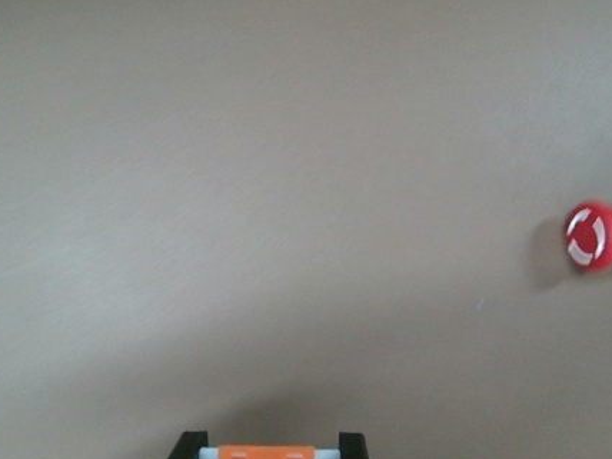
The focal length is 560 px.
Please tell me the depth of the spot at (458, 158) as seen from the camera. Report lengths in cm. about 31.6 cm
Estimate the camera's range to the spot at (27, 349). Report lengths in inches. about 10.1 in
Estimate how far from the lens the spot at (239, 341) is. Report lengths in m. about 0.277 m
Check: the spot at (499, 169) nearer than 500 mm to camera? yes
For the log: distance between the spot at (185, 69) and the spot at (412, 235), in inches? about 5.9 in
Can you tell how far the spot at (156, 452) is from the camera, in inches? about 10.3 in
